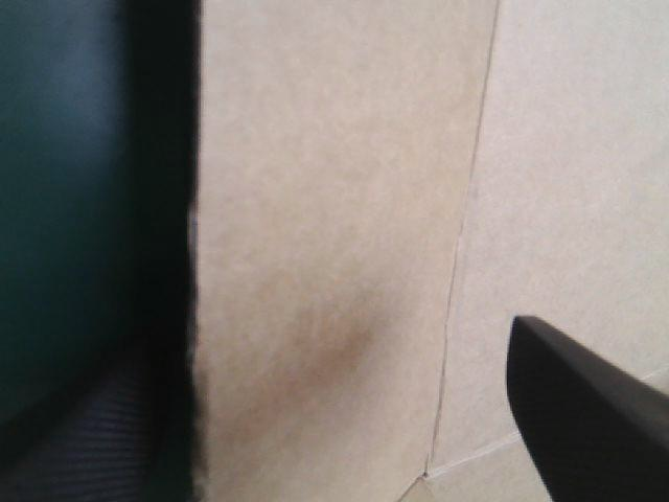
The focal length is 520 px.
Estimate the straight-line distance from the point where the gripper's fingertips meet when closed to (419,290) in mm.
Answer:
45

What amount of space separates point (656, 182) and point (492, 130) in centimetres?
11.0

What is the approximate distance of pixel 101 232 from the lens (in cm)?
11.2

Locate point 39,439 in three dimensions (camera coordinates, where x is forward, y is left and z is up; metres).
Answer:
(0.075, 0.042, -0.031)

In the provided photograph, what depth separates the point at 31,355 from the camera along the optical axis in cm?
11.1

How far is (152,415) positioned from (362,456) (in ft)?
0.230

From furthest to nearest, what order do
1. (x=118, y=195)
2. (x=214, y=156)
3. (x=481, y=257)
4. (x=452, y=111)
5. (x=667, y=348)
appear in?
1. (x=667, y=348)
2. (x=481, y=257)
3. (x=452, y=111)
4. (x=118, y=195)
5. (x=214, y=156)

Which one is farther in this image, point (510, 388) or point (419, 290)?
point (419, 290)

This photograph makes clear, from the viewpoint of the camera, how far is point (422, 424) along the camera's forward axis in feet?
0.602

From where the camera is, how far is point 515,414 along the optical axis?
116mm

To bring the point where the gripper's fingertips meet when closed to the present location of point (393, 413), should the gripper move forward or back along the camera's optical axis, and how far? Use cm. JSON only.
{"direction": "forward", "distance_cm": 4.2}

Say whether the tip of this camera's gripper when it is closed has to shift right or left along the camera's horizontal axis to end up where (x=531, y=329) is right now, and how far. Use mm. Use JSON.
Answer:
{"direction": "right", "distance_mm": 40}

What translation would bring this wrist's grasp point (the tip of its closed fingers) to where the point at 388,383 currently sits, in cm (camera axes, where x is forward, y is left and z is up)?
(3.5, -1.6, -1.6)

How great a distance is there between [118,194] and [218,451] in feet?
0.188

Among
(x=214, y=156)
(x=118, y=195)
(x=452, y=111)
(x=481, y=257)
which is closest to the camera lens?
(x=214, y=156)

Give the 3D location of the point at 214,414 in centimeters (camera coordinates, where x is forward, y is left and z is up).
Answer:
(10.2, 2.3, -3.7)

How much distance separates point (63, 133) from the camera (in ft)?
0.336

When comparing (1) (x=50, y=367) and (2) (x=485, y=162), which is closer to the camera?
(1) (x=50, y=367)

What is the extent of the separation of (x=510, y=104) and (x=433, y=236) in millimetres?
51

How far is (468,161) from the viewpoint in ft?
0.519

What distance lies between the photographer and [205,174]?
86 mm

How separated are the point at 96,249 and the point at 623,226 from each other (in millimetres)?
207

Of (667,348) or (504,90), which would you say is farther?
(667,348)

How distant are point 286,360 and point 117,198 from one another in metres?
0.051

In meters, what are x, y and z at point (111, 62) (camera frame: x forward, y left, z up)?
(0.103, 0.043, 0.032)

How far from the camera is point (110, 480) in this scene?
92mm

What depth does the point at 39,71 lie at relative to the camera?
0.098m
